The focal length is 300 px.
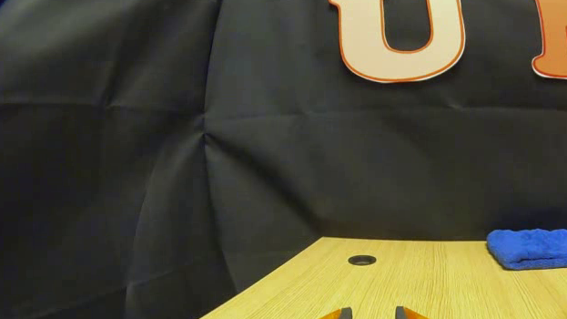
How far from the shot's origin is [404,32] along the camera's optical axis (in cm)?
55.6

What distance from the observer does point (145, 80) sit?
1.823 ft

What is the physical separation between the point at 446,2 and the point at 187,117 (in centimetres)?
63.1

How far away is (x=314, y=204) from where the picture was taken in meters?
0.70

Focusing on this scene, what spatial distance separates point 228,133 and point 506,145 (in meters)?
0.61

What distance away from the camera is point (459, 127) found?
522 millimetres

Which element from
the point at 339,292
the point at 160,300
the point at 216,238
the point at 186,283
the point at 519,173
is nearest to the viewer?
the point at 339,292

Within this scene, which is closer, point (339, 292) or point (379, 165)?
point (339, 292)

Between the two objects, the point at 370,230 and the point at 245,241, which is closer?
the point at 370,230

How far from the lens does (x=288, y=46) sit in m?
0.68

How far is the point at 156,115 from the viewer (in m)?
0.59

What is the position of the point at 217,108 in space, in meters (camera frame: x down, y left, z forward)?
(-0.139, 0.166, 0.710)

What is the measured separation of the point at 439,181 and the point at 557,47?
43.4 cm

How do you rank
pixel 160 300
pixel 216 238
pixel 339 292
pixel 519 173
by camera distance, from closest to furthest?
pixel 339 292
pixel 519 173
pixel 160 300
pixel 216 238

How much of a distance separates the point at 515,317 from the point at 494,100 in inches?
18.11

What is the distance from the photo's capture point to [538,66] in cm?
40.7

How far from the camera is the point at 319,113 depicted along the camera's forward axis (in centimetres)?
66.1

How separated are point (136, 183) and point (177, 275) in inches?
9.79

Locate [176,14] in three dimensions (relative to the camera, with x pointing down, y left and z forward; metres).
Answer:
(-0.385, 0.280, 0.591)

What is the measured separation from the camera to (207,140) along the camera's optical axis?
716 mm

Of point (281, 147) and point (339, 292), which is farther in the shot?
point (281, 147)

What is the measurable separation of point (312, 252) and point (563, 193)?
0.57 m

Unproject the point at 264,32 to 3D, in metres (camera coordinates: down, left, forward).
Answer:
(-0.358, 0.069, 0.690)
